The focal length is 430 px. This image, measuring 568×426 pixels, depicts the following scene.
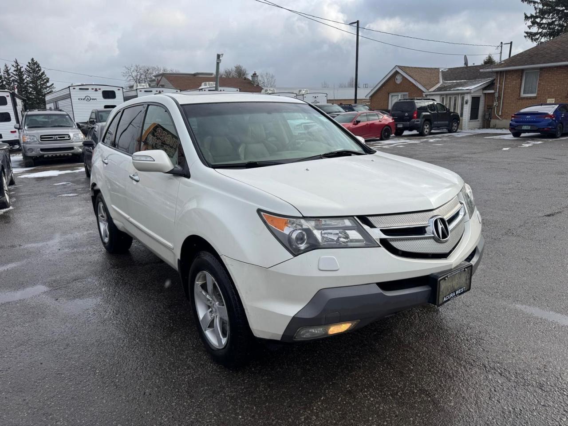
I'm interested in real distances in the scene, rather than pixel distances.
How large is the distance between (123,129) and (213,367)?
2847 millimetres

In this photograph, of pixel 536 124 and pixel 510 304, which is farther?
pixel 536 124

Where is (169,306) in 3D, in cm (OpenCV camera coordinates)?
(-100, 82, 380)

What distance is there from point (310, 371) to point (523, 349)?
1.48 meters

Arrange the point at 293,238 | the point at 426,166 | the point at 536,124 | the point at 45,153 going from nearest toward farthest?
1. the point at 293,238
2. the point at 426,166
3. the point at 45,153
4. the point at 536,124

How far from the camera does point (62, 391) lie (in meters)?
2.67

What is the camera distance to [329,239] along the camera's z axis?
2.31m

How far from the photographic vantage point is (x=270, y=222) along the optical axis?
2342 millimetres

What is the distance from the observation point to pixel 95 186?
17.2 ft

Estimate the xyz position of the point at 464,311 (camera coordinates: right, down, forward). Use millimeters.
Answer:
(1481, 805, 3539)

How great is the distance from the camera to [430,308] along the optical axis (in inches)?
143

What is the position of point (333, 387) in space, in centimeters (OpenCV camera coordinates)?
(30, 106, 263)

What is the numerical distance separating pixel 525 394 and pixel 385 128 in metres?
19.9

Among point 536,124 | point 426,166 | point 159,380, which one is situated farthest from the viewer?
point 536,124

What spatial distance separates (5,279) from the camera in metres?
4.60

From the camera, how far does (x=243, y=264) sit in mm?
2389

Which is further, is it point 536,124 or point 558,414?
point 536,124

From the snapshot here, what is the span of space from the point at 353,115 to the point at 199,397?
744 inches

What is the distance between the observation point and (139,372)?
2.84 meters

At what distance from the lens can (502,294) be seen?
380 centimetres

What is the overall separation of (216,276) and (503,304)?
248 cm

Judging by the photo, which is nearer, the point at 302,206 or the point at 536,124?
the point at 302,206

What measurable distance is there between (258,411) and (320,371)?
20.9 inches
